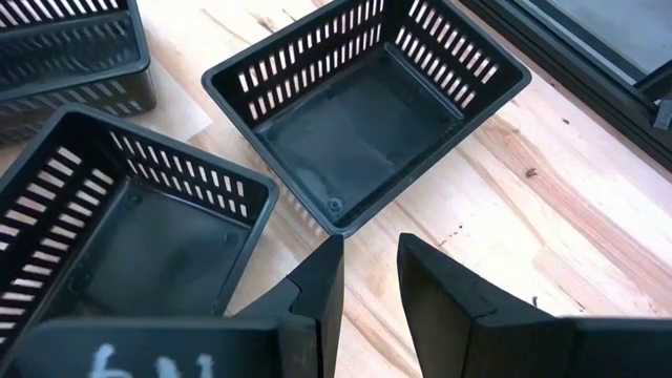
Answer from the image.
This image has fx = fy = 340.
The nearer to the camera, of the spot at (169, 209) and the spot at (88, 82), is the spot at (88, 82).
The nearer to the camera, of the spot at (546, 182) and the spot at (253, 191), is the spot at (253, 191).
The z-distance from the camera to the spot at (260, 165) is 23.2 cm.
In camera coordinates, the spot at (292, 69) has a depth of 22.4 cm.
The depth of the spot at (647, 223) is 24.9 cm.
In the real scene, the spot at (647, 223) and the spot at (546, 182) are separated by 8.0 cm, point to point.
